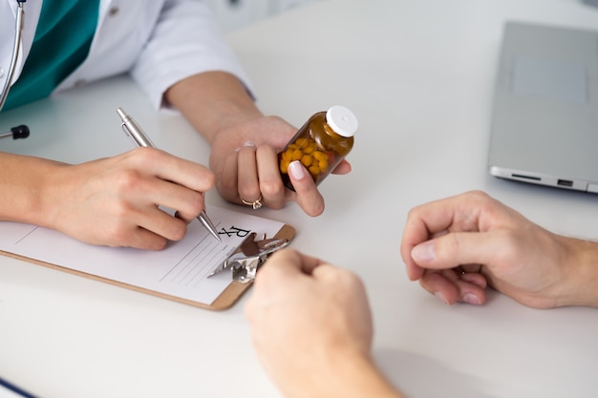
Operator: Let me know the depth of the silver pen.
A) 1335 mm B) 876 mm C) 2034 mm D) 3099 mm
Robot: B
Operator: How far does the camera sit from the metal clipboard clip?
A) 442 mm B) 836 mm C) 234 mm
Robot: B
Operator: is the pill bottle at (320, 143) thinner than 30 mm across
A) Yes B) No
Robot: B
